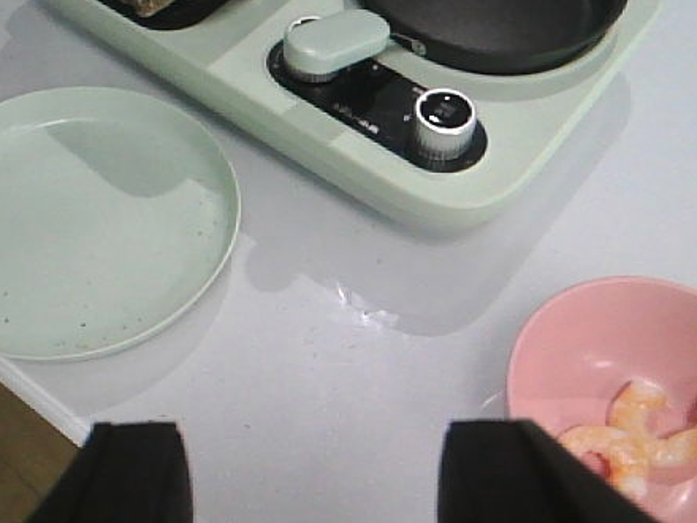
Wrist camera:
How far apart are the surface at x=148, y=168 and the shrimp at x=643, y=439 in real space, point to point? Measured point to point, the surface at x=148, y=168 and the shrimp at x=643, y=439 are 12.0 inches apart.
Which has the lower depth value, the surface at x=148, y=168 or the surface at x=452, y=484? Looking at the surface at x=148, y=168 and the surface at x=452, y=484, the camera sits closer to the surface at x=452, y=484.
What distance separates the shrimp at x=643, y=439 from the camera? In camera coordinates, the shrimp at x=643, y=439 has a depth of 15.1 inches.
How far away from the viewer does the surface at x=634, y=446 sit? The range from the camera to the surface at x=634, y=446 is 14.9 inches.
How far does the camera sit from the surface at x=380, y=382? The surface at x=380, y=382 appears at a camera distance of 15.9 inches.
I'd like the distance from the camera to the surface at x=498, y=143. The camera is separated from the surface at x=498, y=143 by 16.5 inches.
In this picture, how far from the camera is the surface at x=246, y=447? The scene depth at the surface at x=246, y=447 is 14.8 inches.
